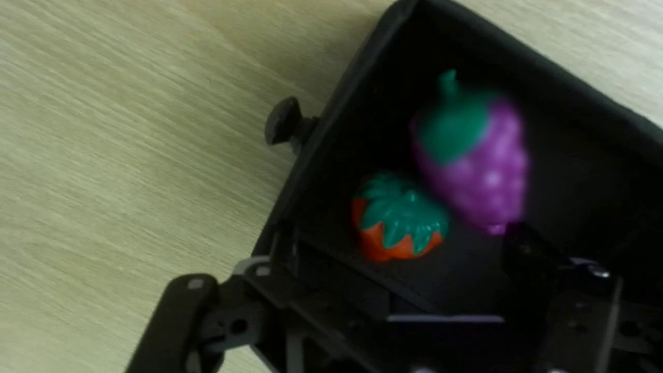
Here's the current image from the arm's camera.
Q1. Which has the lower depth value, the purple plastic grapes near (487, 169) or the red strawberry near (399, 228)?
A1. The purple plastic grapes, by the look of it.

